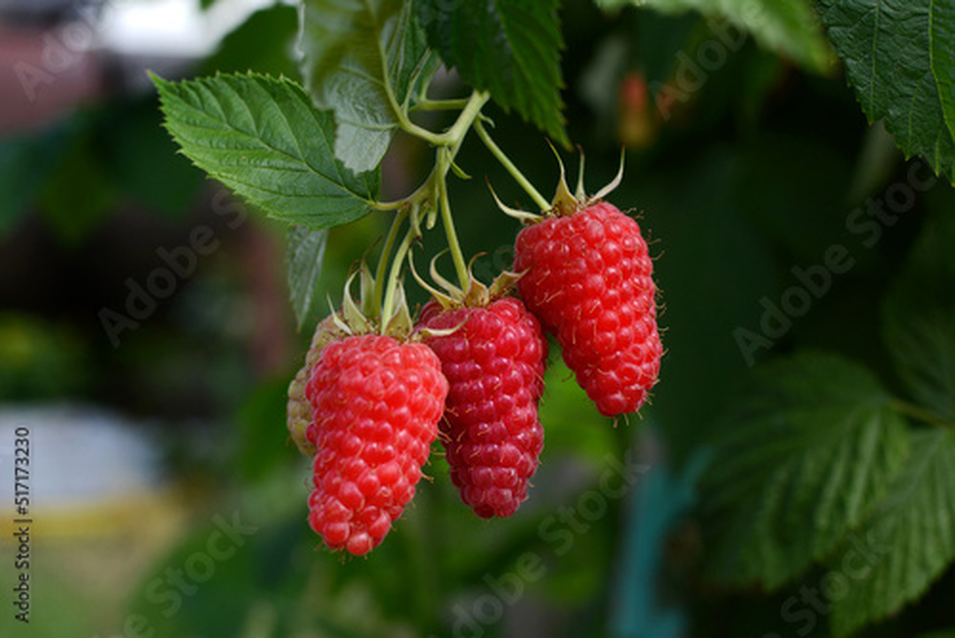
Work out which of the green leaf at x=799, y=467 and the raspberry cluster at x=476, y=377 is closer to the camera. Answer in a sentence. Of the raspberry cluster at x=476, y=377 and the green leaf at x=799, y=467, the one nearer the lens is the raspberry cluster.
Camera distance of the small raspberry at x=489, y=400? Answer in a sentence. From the viewpoint of this photo, the small raspberry at x=489, y=400 is 204 millimeters away.
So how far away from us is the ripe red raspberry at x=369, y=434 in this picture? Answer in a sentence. Relative to the camera, the ripe red raspberry at x=369, y=434 sits at a depth of 195 millimeters.
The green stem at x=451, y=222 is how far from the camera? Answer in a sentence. The distance from the camera to the green stem at x=451, y=222 is 193 millimeters.
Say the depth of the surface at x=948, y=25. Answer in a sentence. The range from the camera to the surface at x=948, y=25 is 189 millimeters.
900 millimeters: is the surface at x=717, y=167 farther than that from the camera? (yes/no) No
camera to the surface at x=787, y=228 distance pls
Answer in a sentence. The depth of the surface at x=787, y=228 is 364 millimeters.
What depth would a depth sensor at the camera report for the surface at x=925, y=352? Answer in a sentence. The photo places the surface at x=925, y=352 at a depth of 320 millimeters.
